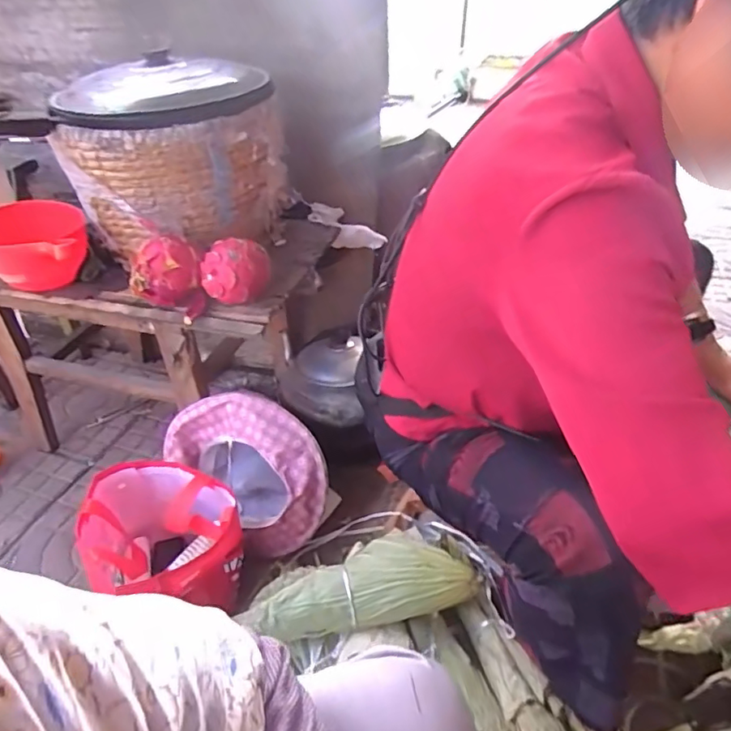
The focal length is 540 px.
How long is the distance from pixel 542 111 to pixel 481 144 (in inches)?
3.11

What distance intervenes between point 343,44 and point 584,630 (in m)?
1.088

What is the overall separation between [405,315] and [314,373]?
40.0cm

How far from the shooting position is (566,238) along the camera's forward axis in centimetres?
43.1

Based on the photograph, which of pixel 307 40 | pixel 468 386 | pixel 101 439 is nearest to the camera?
pixel 468 386

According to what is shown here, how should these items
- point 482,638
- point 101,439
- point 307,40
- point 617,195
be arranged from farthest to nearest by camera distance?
point 101,439
point 307,40
point 482,638
point 617,195

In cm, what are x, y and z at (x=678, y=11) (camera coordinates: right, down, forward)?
(25.0, -28.3, 43.0)

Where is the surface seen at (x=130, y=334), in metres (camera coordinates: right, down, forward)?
(-0.628, -0.083, 1.435)

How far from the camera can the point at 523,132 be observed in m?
0.487

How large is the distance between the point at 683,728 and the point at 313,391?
2.442 ft

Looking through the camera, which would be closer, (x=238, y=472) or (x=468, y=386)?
(x=468, y=386)

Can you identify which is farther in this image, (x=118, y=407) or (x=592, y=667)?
(x=118, y=407)

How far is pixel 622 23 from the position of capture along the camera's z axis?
1.488 feet

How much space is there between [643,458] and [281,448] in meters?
0.560

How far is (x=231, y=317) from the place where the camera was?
79.4 cm

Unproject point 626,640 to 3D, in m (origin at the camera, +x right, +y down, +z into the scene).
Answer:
(0.235, 0.249, 0.486)

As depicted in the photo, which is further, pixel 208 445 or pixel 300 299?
pixel 300 299

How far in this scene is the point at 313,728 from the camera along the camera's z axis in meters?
0.293

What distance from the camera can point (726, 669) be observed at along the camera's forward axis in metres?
0.735

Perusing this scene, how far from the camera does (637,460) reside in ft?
1.362

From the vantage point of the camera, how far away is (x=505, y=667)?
0.706 metres

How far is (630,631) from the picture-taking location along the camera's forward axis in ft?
1.567

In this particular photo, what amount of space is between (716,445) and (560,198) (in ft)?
0.705
